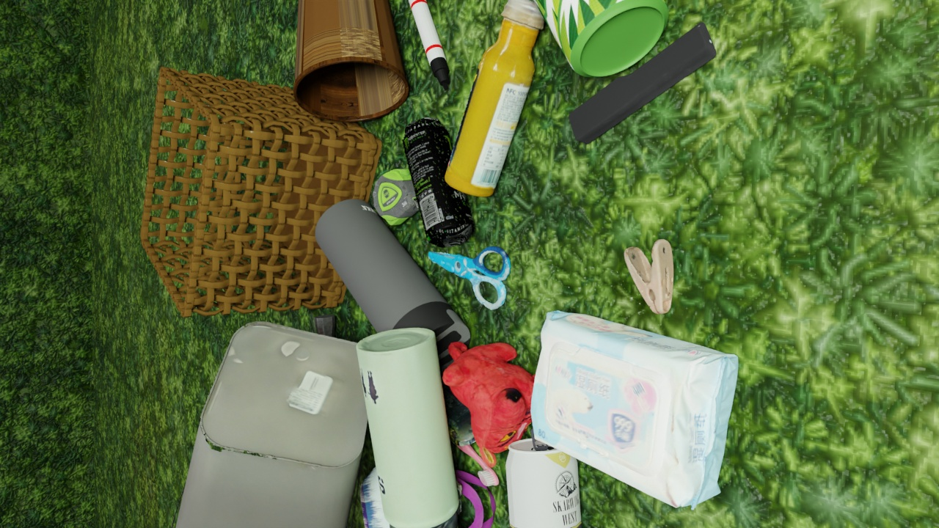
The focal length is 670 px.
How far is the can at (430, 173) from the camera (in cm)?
72.4
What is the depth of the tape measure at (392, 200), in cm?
79.9
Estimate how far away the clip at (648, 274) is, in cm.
54.0
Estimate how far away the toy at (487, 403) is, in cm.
66.4
